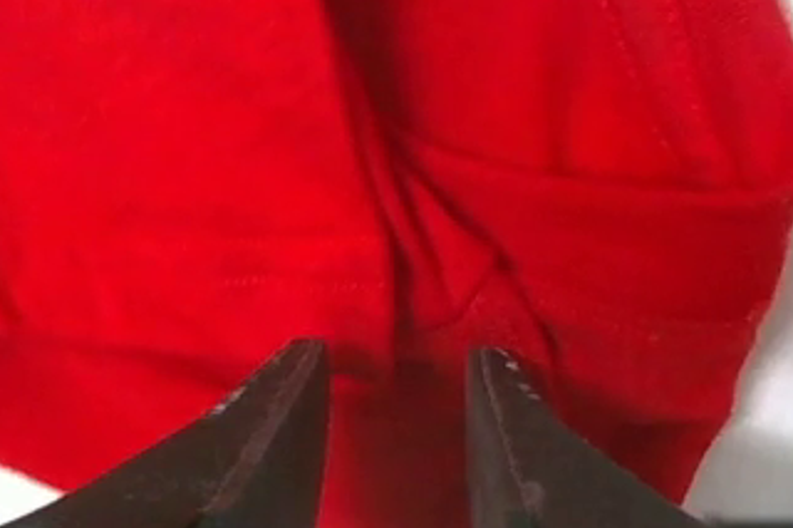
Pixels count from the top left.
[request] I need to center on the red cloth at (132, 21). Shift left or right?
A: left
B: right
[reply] A
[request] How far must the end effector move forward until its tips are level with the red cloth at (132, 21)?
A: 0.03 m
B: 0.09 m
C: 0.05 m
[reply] C
